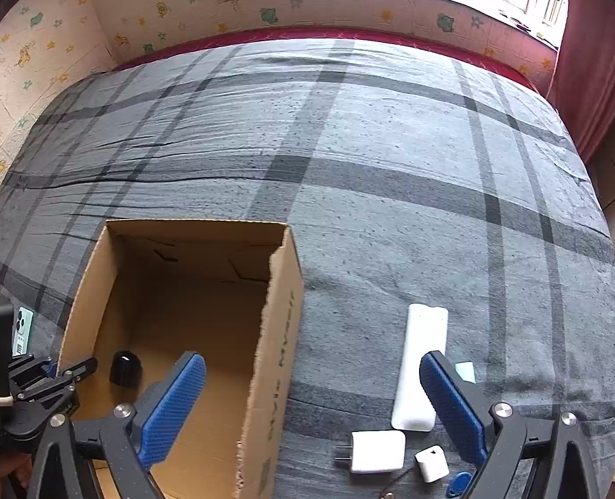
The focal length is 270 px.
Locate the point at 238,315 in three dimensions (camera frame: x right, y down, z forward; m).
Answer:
(-0.075, 0.071, 0.282)

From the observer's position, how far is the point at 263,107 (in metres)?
0.47

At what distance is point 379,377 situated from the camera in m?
0.24

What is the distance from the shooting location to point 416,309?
0.864 ft

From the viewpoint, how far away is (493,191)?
34.0 cm

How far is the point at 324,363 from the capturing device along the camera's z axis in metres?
0.25

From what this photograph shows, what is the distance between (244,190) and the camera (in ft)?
1.20

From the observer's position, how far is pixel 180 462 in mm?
202

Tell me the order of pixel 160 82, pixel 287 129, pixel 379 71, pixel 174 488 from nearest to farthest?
pixel 174 488 < pixel 287 129 < pixel 379 71 < pixel 160 82

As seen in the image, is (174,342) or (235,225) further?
(174,342)

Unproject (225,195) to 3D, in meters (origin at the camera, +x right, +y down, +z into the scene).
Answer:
(-0.116, -0.078, 0.365)

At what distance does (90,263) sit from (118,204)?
0.23m

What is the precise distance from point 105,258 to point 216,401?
7.64 inches

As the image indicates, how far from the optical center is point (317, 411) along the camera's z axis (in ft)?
0.74

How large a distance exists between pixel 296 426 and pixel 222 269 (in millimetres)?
180

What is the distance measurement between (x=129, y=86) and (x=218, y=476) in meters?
1.03

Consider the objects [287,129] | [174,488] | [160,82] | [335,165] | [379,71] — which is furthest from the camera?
[160,82]

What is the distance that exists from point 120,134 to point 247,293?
56.1 cm

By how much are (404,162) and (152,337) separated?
1.363 feet

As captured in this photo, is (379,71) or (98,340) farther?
(379,71)

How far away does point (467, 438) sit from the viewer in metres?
0.06

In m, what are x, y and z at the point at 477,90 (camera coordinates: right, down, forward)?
(0.394, -0.393, 0.469)
